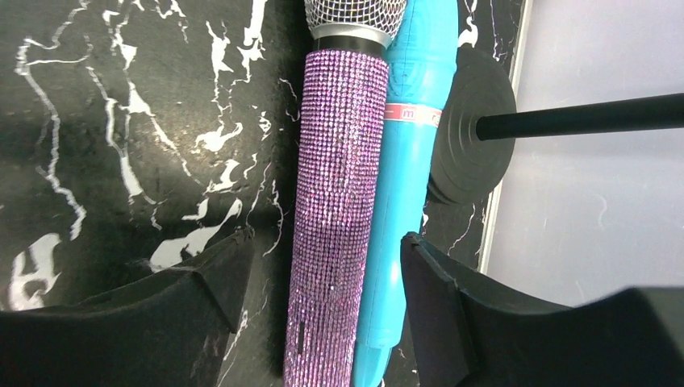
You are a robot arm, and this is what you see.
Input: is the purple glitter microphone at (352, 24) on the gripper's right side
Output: yes
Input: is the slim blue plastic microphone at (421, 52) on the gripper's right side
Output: yes
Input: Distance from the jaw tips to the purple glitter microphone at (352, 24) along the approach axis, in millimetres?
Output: 73 mm
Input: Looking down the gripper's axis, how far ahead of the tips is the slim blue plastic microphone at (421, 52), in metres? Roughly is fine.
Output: 0.09 m
